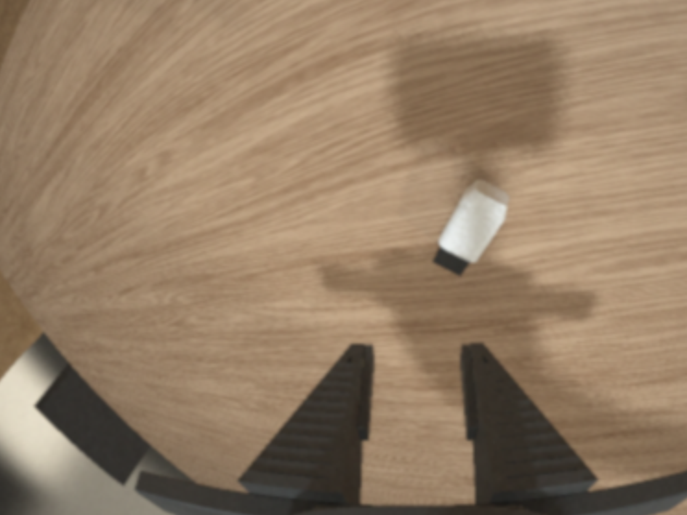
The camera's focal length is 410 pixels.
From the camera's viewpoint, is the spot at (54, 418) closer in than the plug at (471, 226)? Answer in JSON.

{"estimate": false}

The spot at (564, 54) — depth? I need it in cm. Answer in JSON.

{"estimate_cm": 11.2}

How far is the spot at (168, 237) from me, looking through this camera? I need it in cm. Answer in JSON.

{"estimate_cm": 26.8}

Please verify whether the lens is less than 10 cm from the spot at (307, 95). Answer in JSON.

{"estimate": false}

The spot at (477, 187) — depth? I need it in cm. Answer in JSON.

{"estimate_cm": 14.6}

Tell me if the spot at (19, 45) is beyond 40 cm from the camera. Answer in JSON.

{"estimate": false}

